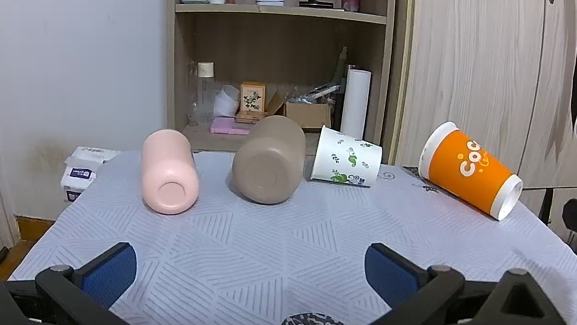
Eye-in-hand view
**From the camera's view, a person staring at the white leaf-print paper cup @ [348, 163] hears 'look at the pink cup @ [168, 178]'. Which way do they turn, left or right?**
left

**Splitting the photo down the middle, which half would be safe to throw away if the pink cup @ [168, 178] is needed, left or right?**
right

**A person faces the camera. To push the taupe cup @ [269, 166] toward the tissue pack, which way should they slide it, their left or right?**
right

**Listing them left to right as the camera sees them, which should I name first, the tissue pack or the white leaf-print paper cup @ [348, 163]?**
the tissue pack

